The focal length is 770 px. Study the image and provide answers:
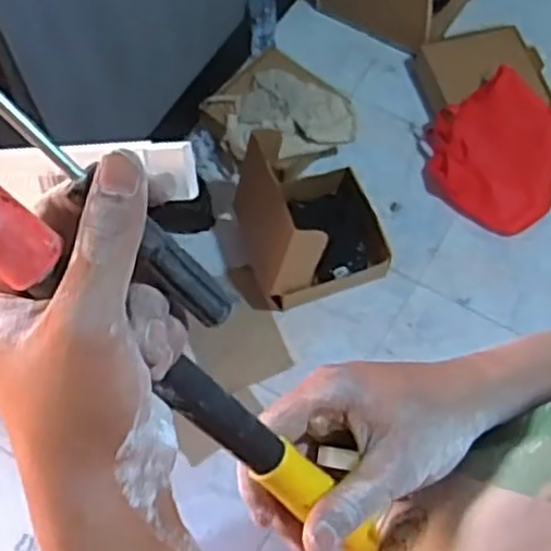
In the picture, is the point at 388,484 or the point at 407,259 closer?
the point at 388,484

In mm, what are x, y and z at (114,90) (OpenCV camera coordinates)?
(-344, -396, 1688)

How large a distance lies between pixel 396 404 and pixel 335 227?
1.371 m

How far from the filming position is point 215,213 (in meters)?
1.840

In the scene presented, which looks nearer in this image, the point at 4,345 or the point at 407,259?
the point at 4,345

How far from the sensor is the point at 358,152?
182.3 centimetres

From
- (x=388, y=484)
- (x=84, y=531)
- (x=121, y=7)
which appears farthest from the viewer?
(x=121, y=7)

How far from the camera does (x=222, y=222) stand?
182.4 centimetres

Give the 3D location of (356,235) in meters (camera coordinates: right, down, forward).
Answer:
(0.184, -0.090, 1.731)

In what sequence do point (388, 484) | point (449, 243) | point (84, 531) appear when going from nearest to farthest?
point (84, 531) → point (388, 484) → point (449, 243)

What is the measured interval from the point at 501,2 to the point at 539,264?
0.773 meters

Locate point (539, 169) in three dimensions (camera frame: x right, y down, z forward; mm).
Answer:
(614, -247, 1756)

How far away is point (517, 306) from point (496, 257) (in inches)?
5.31

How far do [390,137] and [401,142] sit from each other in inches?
1.15

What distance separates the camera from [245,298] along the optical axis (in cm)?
168.6

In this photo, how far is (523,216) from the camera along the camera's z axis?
1716 mm

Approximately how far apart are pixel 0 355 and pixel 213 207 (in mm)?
1570

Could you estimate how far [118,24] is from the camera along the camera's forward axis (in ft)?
5.356

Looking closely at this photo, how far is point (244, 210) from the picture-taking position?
170.8 centimetres

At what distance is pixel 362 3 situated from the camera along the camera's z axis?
1941mm

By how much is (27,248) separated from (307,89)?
163.7 cm

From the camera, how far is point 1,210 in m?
0.281

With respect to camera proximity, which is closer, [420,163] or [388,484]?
[388,484]
